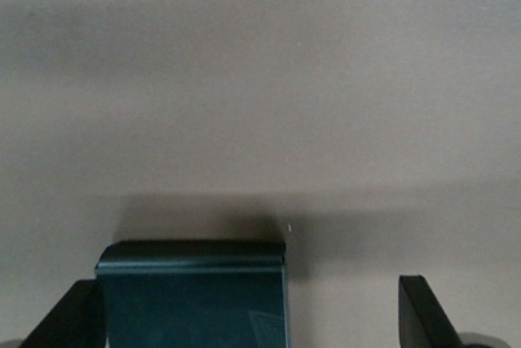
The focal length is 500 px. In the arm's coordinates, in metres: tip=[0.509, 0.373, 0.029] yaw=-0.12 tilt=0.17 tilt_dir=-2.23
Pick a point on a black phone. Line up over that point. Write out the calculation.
Black phone: at (197, 324)
Going straight down, the gripper lands at: (260, 248)
Offset right in the picture ≈ -0.024 m
Offset up in the picture ≈ -0.029 m
Picture right, in the arm's axes = (cos(yaw), sin(yaw)) = (cos(-0.12), sin(-0.12)) = (0.993, -0.120)
Picture up, in the arm's axes = (-sin(yaw), cos(yaw)) = (0.120, 0.993)
Move = offset right × picture right + offset up × picture up = -0.024 × (0.993, -0.120) + (-0.029) × (0.120, 0.993) = (-0.027, -0.026) m
New position = tip + move = (0.509, 0.373) + (-0.027, -0.026) = (0.482, 0.347) m
Length of the move = √((-0.027)² + (-0.026)²) = 0.037 m
Lined up to begin with (within 0.02 m)? 0.037 ≥ 0.02, so no
